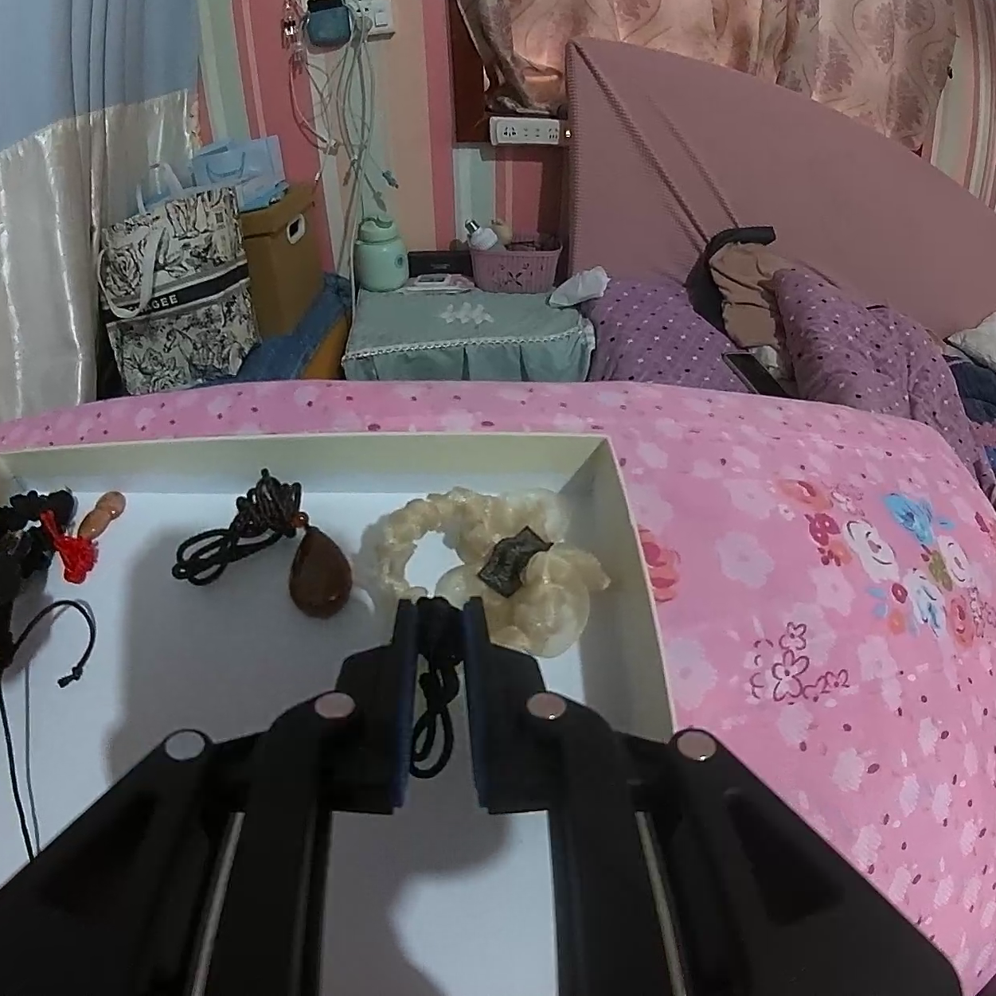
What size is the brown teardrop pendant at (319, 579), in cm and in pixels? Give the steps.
Physical size ≈ 3.0 cm
Opposite edges: (308, 614), (333, 541)
Apparent size = √((333 − 308)² + (614 − 541)²) = 77 px
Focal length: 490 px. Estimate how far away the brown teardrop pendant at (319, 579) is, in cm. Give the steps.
Depth = focal length × physical size ÷ apparent size = 490 × 3.0 ÷ 77 = 19.1 cm
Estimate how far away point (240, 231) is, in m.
0.708
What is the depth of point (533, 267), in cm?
94.3
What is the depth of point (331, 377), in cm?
87.9
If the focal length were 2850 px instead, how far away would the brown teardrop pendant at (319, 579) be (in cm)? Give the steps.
Depth = focal length × physical size ÷ apparent size = 2850 × 3.0 ÷ 77 = 111.0 cm
